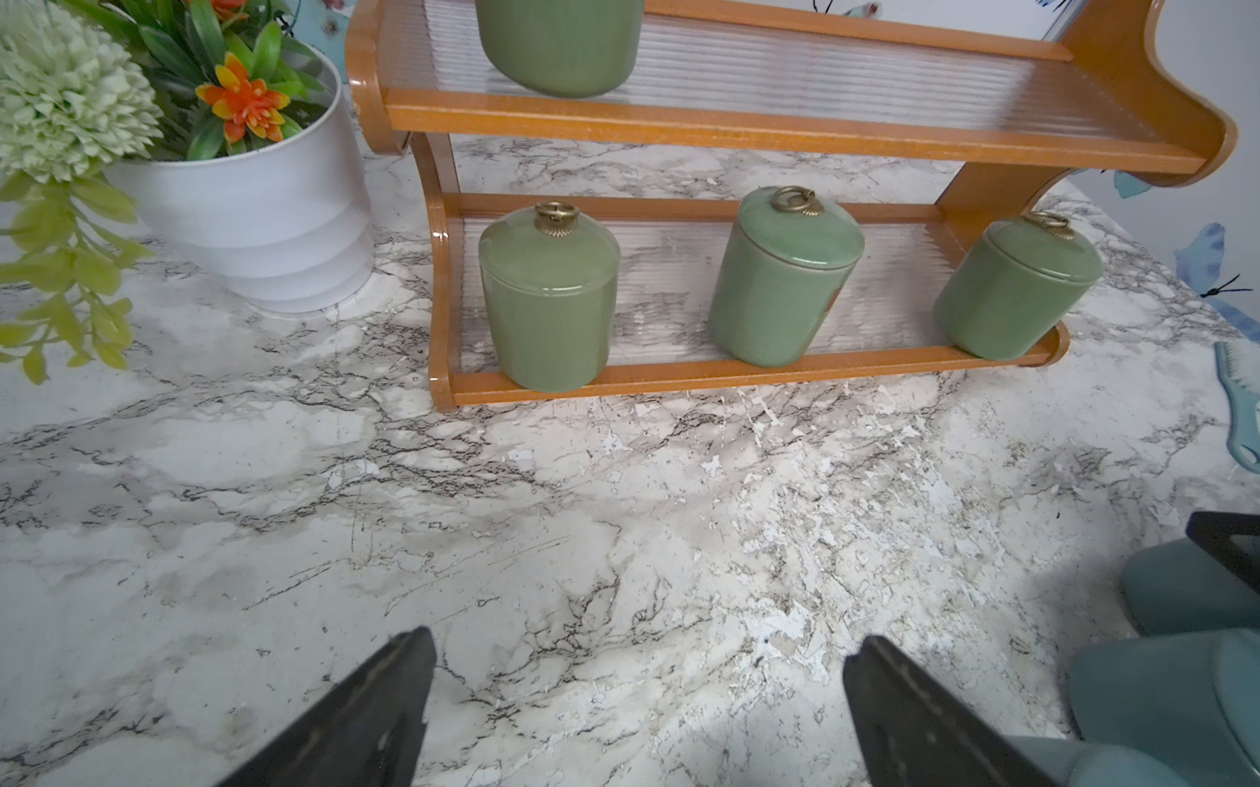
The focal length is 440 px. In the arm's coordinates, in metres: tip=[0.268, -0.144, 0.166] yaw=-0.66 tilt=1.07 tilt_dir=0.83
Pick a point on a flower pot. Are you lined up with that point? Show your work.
Flower pot: at (264, 214)
Going straight down, the gripper lands at: (590, 690)
Error right in the image ≈ -0.190 m
Error up in the image ≈ 0.197 m
Image right, in the arm's axes = (cos(yaw), sin(yaw)) = (cos(-0.66), sin(-0.66)) = (0.790, -0.613)
Image up, in the arm's axes = (-sin(yaw), cos(yaw)) = (0.613, 0.790)
Move = error right × image right + error up × image up = -0.190 × (0.790, -0.613) + 0.197 × (0.613, 0.790) = (-0.029, 0.272) m
Goal = tip + move = (0.268, -0.144) + (-0.029, 0.272) = (0.239, 0.128) m
Length of the move = √((-0.029)² + 0.272²) = 0.274 m
Lined up (within 0.02 m)? 0.274 ≥ 0.02, so no
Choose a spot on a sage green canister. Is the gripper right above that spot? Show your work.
Sage green canister: at (798, 241)
Going straight down, the gripper lands at: (590, 690)
Error right in the image ≈ 0.099 m
Error up in the image ≈ 0.200 m
Image right, in the arm's axes = (cos(yaw), sin(yaw)) = (cos(-0.66), sin(-0.66)) = (0.790, -0.613)
Image up, in the arm's axes = (-sin(yaw), cos(yaw)) = (0.613, 0.790)
Move = error right × image right + error up × image up = 0.099 × (0.790, -0.613) + 0.200 × (0.613, 0.790) = (0.201, 0.097) m
Goal = tip + move = (0.268, -0.144) + (0.201, 0.097) = (0.469, -0.047) m
Length of the move = √(0.201² + 0.097²) = 0.223 m
Lined up (within 0.02 m)? 0.223 ≥ 0.02, so no
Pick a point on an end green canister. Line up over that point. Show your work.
End green canister: at (548, 252)
Going straight down, the gripper lands at: (590, 690)
Error right in the image ≈ -0.038 m
Error up in the image ≈ 0.169 m
Image right, in the arm's axes = (cos(yaw), sin(yaw)) = (cos(-0.66), sin(-0.66)) = (0.790, -0.613)
Image up, in the arm's axes = (-sin(yaw), cos(yaw)) = (0.613, 0.790)
Move = error right × image right + error up × image up = -0.038 × (0.790, -0.613) + 0.169 × (0.613, 0.790) = (0.074, 0.157) m
Goal = tip + move = (0.268, -0.144) + (0.074, 0.157) = (0.342, 0.013) m
Length of the move = √(0.074² + 0.157²) = 0.174 m
Lined up before moving (within 0.02 m)? 0.174 ≥ 0.02, so no
